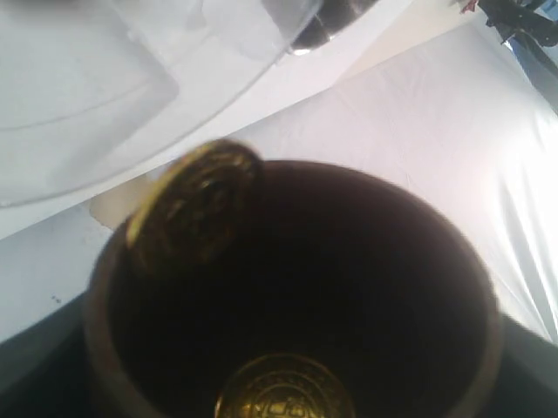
Query: How far is point x=385, y=171 from where the picture was taken?
A. 0.53 m
B. 1.18 m
C. 1.76 m
D. 0.79 m
Result: B
Query: Can you tell how far point x=552, y=243 is from the camera?
A. 1.38 m
B. 0.78 m
Result: A
Query: i need the depth for point x=388, y=94
A. 0.81 m
B. 2.29 m
C. 0.49 m
D. 1.37 m
Result: D
Query: From the camera's point of view, is point x=542, y=266 or point x=548, y=71 farther away?
A. point x=548, y=71
B. point x=542, y=266
Result: A
Query: Find the distance between point x=532, y=253 and the camera.
A. 2.63 m
B. 1.31 m
Result: B
Query: does point x=364, y=160 exceed 2 m in distance from the camera
A. Yes
B. No
Result: B
